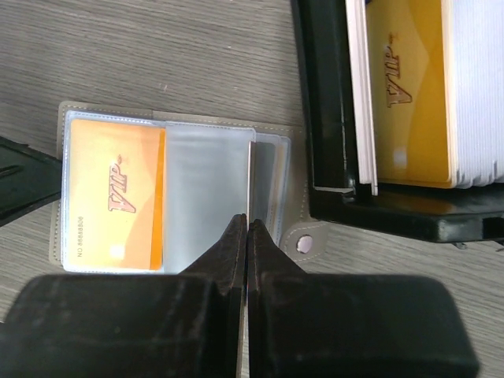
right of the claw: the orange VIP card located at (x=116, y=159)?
No.
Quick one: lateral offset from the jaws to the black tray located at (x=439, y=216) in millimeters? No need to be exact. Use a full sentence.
Lining my fingers up with the black tray located at (x=439, y=216) takes a sideways move of 64 mm right.
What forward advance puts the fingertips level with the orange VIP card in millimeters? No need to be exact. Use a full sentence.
Moving straight along its axis, the tool tip reaches the level of the orange VIP card after 41 mm.
